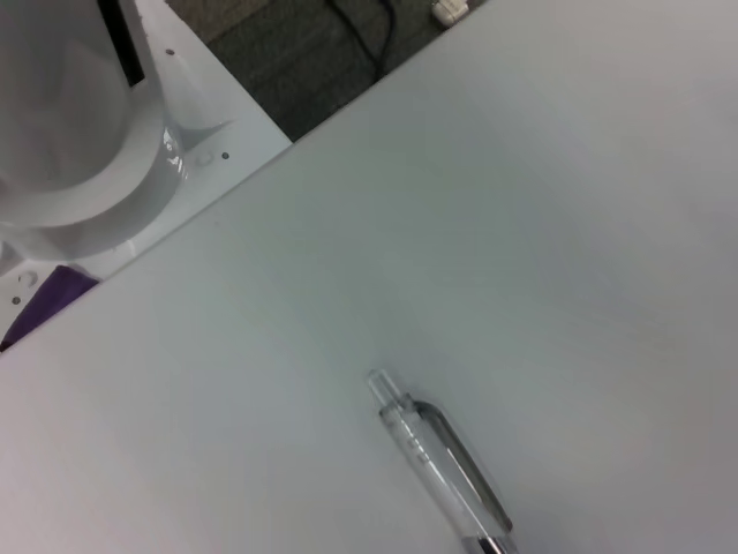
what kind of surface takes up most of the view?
it's a smooth, plain white surface that looks like a tabletop.
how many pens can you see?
there's just one pen in view.
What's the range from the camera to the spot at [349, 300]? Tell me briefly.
214 mm or so.
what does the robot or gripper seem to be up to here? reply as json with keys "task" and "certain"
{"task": "possibly reaching for or picking up the pen", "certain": false}
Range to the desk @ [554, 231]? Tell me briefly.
About 229 mm.
